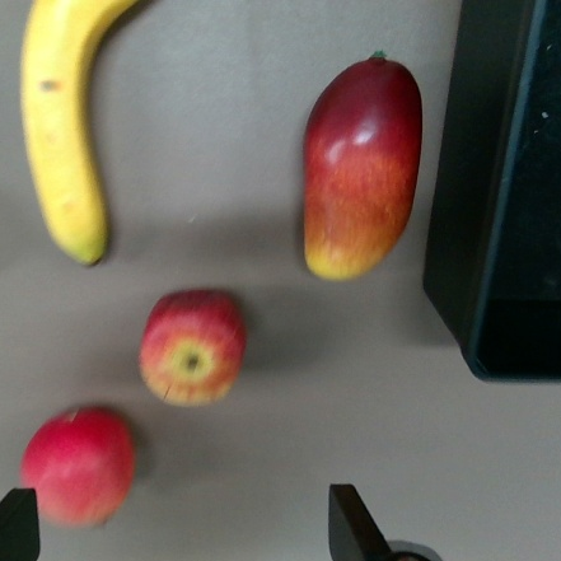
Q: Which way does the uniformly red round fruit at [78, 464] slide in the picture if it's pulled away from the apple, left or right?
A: left
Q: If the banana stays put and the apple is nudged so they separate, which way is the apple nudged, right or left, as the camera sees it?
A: right
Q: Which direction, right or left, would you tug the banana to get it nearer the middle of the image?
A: right
